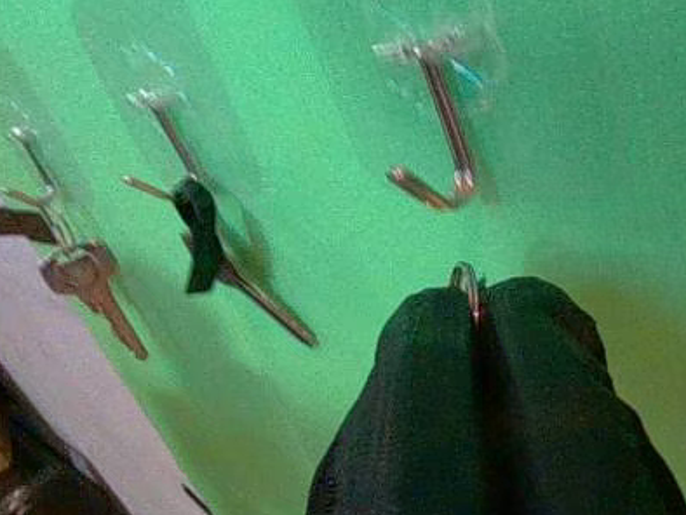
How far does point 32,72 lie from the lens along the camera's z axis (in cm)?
22.3

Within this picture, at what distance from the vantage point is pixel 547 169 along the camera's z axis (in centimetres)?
9.9

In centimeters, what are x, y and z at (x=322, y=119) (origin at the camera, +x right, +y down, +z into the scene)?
(-0.3, -2.6, 13.1)

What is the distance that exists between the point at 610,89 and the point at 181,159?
0.121m

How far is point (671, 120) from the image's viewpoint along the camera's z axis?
0.082 m

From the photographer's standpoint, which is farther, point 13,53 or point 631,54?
point 13,53

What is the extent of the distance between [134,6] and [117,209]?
94 millimetres

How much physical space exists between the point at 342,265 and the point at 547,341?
2.98 inches

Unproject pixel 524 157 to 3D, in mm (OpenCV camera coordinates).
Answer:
(27, -15, 101)

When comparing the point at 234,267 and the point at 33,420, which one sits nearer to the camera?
the point at 234,267

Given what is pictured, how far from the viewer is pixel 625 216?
94 mm

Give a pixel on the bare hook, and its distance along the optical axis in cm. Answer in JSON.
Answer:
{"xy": [450, 122], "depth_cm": 10.8}

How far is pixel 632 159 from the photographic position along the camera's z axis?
0.089 m

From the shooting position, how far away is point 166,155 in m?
0.186

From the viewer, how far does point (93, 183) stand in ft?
0.786

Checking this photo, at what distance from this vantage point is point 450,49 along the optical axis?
0.333 feet

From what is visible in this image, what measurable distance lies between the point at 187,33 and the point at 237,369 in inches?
5.00

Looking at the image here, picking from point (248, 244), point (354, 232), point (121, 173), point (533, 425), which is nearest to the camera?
point (533, 425)
